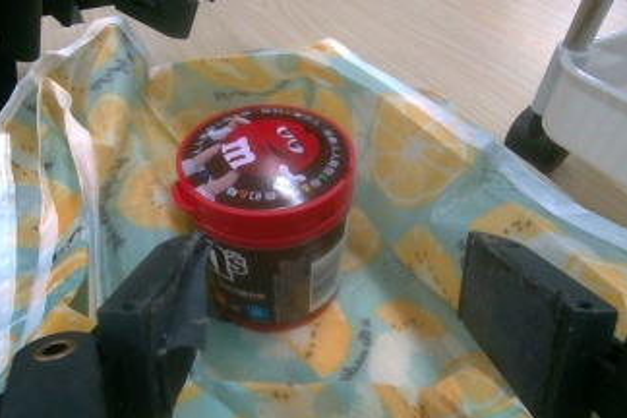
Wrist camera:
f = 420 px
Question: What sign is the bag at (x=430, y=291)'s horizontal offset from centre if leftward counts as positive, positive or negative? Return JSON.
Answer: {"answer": "negative"}

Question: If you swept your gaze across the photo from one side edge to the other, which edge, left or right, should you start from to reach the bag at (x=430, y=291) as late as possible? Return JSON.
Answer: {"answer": "left"}

